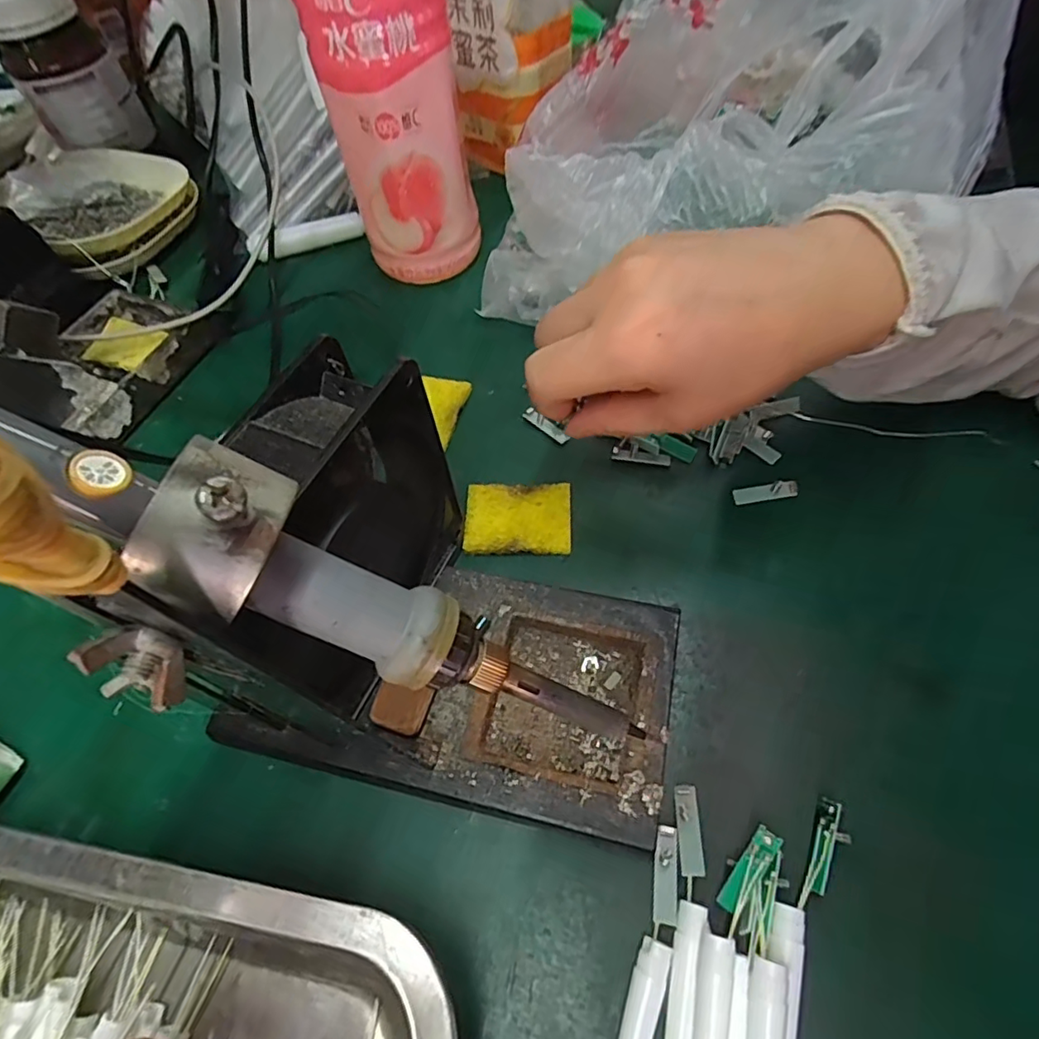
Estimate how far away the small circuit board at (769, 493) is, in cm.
30.5
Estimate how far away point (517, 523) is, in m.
0.305
